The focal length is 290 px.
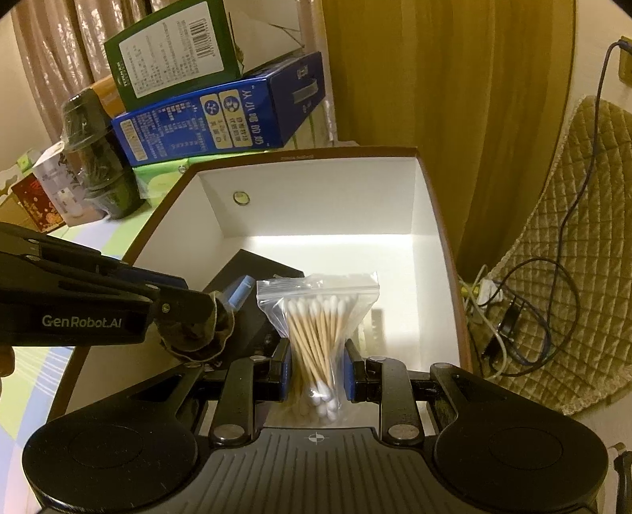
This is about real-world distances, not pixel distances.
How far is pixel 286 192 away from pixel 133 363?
0.236 meters

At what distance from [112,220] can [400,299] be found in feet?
1.813

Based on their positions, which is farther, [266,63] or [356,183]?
[266,63]

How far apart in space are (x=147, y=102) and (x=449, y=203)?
63.3 cm

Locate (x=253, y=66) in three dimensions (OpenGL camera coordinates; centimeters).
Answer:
(-7.7, 24.0, -31.3)

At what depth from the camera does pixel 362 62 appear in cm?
43.8

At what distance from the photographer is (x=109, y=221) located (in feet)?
1.637

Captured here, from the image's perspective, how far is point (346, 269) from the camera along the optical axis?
327 mm

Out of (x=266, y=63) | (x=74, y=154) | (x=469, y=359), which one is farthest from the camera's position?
(x=74, y=154)

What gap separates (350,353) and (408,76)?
515 millimetres

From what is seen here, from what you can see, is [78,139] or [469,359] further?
[78,139]

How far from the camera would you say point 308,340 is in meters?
0.136

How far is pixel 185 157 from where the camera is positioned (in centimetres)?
38.3

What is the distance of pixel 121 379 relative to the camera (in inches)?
7.59

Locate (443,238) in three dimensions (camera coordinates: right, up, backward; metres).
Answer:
(0.087, 0.014, -0.190)

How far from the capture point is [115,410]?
2.09 inches

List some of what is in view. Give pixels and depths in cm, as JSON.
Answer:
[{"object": "cardboard box", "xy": [349, 151], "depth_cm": 28.4}, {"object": "dark olive fabric scrunchie", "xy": [196, 333], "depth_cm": 20.6}, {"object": "black shaver package", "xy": [252, 269], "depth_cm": 28.3}, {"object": "dark jar", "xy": [97, 157], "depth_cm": 39.8}]

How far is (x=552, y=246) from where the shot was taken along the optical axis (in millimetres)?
455
